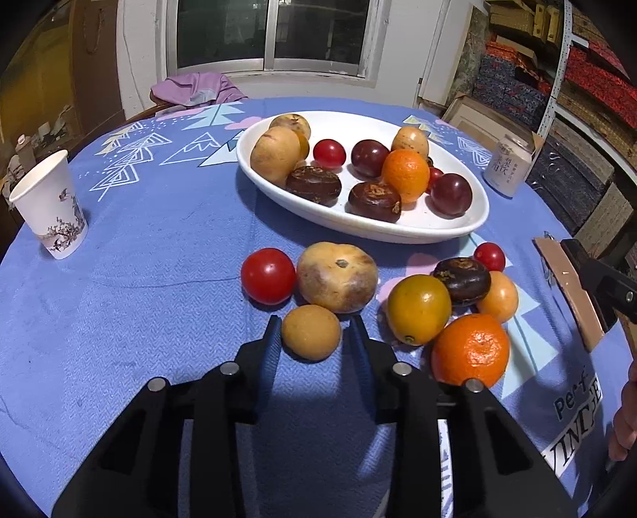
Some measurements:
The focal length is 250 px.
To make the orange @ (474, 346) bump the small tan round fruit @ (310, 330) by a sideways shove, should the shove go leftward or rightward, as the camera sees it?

leftward

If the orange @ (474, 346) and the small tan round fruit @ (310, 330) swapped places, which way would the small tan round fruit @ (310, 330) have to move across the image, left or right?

right

